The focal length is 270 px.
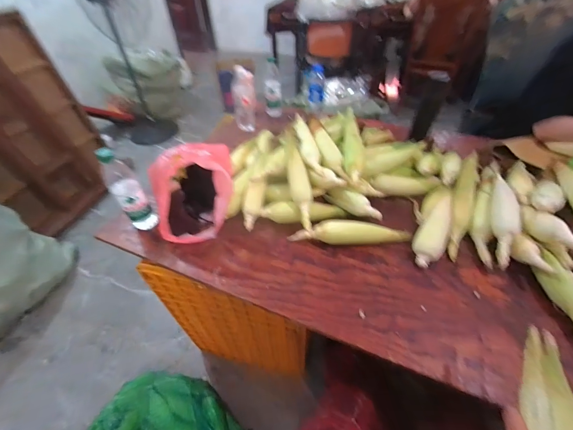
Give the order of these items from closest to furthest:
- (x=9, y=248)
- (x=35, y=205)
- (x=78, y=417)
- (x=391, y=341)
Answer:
(x=391, y=341)
(x=78, y=417)
(x=9, y=248)
(x=35, y=205)

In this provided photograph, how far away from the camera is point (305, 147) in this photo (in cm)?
73.7

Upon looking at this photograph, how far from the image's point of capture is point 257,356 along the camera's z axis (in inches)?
41.62

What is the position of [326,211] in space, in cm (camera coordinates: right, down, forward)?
(11.2, -1.1, 76.0)

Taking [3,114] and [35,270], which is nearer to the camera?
[35,270]

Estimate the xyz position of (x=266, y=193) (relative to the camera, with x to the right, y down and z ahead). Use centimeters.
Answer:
(-5.5, -6.0, 73.3)

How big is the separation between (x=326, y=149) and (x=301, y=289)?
1.255 ft

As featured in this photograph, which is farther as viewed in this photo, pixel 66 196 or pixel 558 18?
pixel 66 196

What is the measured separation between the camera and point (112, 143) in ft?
7.365

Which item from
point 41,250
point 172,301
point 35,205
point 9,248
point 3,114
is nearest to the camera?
point 172,301

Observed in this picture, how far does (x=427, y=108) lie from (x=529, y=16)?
998 millimetres

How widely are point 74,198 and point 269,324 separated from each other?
73.94 inches

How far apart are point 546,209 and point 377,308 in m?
0.435

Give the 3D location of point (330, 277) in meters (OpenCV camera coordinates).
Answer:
(0.100, 0.142, 0.610)

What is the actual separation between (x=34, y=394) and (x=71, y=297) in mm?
443

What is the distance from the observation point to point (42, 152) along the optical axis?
1678 millimetres

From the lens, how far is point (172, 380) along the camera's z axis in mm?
939

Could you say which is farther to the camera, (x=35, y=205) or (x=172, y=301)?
(x=35, y=205)

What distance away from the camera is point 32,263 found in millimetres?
1259

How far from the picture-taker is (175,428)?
2.921ft

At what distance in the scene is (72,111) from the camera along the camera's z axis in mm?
1824

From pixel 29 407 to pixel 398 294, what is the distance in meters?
1.455

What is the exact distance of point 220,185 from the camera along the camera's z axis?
0.710m
